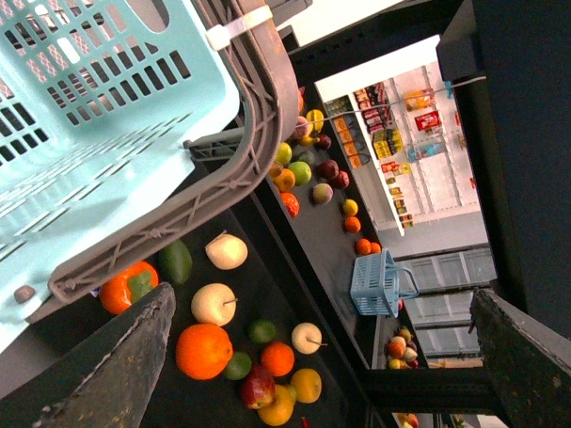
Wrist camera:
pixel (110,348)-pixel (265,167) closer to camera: pixel (110,348)
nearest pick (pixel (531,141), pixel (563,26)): pixel (563,26)
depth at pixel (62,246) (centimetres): 16.2
